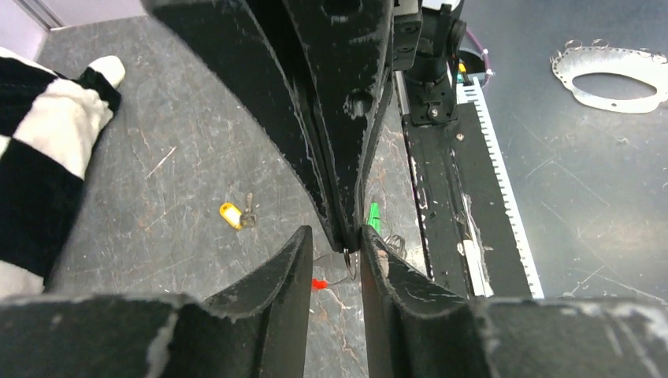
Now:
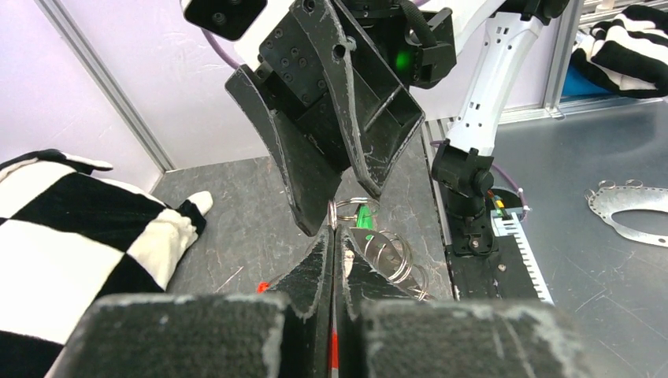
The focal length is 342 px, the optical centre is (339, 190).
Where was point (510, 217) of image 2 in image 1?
[472, 83]
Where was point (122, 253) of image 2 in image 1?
[7, 139]
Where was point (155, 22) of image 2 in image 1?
out of view
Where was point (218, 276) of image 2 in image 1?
[148, 159]
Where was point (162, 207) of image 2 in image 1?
[52, 77]
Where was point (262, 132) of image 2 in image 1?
out of view
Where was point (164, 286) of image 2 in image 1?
[81, 174]
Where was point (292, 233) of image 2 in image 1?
[230, 106]
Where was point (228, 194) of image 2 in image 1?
[143, 59]
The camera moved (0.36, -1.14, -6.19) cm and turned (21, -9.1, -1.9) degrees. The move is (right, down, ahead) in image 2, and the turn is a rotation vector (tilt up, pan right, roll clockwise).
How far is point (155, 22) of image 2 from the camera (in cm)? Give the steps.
In image 1: out of view, so can't triangulate
Estimated depth: about 72.1 cm
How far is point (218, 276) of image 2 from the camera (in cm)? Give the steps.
In image 1: (148, 159)
Lens distortion: small
Corrected for the turn = (148, 159) rotated by (-21, 9.1, 1.9) degrees = (209, 279)
Disparity in x = 209 - 218 = -9 px, too small to triangulate
Estimated depth: about 63.5 cm
